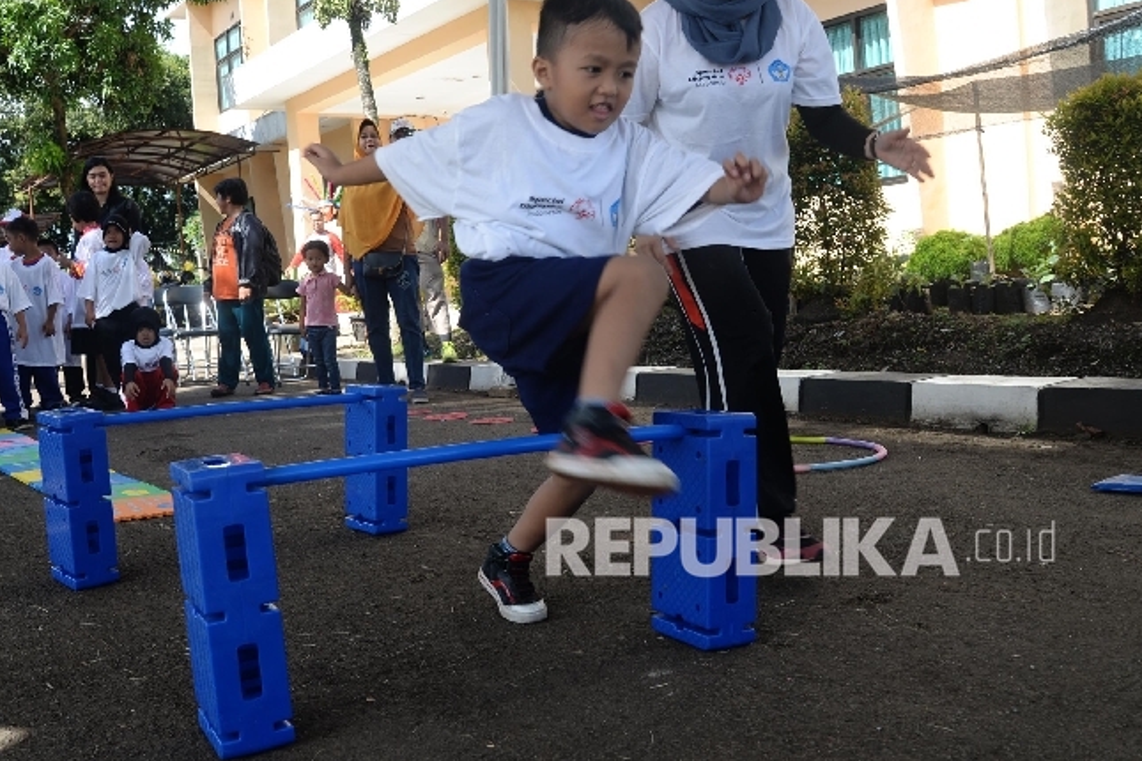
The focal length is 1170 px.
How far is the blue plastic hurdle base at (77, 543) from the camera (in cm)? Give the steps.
Opposite edges: (81, 502), (81, 589)
Real size ≈ 27.6 cm
Apparent size = 589 - 502 = 87 px
Distance from the camera = focal length × real size / apparent size = 1170 × 27.6 / 87 = 371.2 cm
